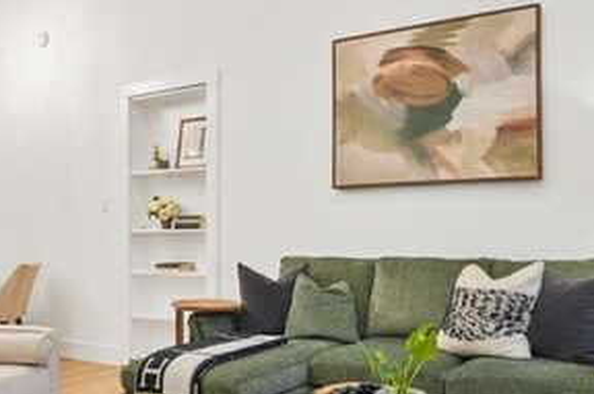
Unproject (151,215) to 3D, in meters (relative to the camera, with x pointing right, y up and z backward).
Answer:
(-1.15, -0.16, -5.24)

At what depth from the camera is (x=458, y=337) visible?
304cm

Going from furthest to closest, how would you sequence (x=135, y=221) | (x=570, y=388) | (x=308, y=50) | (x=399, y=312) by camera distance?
(x=135, y=221)
(x=308, y=50)
(x=399, y=312)
(x=570, y=388)

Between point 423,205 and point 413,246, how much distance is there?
10.1 inches

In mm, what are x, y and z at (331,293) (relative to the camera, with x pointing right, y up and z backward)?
(187, -530, -3532)

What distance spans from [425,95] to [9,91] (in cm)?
404

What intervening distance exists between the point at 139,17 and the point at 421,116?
8.52ft

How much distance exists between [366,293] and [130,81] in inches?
110

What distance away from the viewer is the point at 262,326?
358cm

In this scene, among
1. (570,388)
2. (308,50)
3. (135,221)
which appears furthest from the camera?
(135,221)

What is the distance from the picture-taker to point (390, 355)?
3025 millimetres

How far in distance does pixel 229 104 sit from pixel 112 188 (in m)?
1.35

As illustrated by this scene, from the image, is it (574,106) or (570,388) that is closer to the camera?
(570,388)

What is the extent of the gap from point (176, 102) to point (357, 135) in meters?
1.82

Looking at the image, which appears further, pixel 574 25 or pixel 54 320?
pixel 54 320

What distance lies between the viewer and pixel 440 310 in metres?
3.38

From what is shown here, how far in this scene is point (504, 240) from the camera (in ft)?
12.0

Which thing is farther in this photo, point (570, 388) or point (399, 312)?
point (399, 312)

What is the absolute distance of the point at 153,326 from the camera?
5.23 m

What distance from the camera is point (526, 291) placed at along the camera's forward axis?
120 inches

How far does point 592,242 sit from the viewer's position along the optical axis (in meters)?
3.43

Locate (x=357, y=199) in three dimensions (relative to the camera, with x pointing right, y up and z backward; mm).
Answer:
(388, -20, -4144)

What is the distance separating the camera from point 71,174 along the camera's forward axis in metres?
5.66
